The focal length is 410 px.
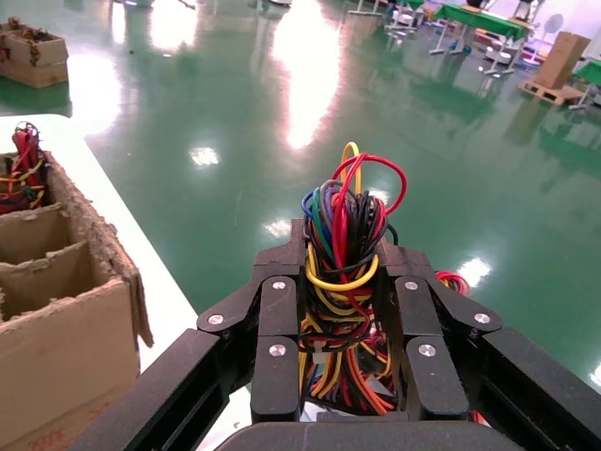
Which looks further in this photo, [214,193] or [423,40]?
[423,40]

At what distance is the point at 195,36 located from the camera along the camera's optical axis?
4261 millimetres

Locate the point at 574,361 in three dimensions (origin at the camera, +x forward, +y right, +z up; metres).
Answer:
(1.875, 1.289, -0.638)

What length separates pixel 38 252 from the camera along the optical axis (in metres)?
0.482

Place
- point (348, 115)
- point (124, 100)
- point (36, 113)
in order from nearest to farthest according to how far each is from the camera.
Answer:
point (36, 113) < point (124, 100) < point (348, 115)

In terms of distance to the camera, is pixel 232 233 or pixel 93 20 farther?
pixel 93 20

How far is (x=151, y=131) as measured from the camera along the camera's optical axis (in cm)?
263.3

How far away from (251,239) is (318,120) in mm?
1610

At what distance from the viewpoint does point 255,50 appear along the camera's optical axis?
4330 millimetres

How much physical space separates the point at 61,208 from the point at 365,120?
3283mm

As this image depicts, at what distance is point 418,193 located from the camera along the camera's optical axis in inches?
108.92

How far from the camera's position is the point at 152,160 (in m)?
2.390

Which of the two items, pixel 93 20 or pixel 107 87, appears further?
pixel 93 20

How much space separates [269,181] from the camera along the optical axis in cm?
248.2

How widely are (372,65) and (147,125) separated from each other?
10.277ft

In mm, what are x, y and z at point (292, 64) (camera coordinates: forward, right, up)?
(4230, -78, 1658)

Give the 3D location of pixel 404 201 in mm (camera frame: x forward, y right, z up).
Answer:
(2644, 675, 156)

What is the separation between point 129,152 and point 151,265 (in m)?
1.844

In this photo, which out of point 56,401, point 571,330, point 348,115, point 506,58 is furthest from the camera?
point 506,58

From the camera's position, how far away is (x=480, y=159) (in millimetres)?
3445

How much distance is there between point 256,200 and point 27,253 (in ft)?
6.053

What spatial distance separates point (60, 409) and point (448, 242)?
7.510 ft

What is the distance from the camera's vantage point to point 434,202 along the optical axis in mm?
2728
